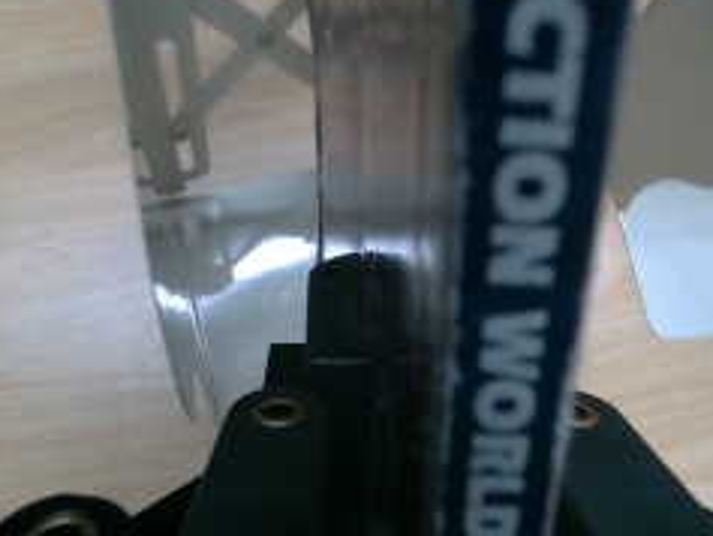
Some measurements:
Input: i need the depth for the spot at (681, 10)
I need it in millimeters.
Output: 289 mm.
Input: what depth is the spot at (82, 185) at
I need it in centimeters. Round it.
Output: 33 cm.
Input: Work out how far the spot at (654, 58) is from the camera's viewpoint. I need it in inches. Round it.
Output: 12 in.
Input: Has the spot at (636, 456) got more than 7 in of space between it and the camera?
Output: No.
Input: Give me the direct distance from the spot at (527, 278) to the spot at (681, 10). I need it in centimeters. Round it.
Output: 30 cm.
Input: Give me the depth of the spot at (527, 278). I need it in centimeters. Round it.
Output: 4 cm.
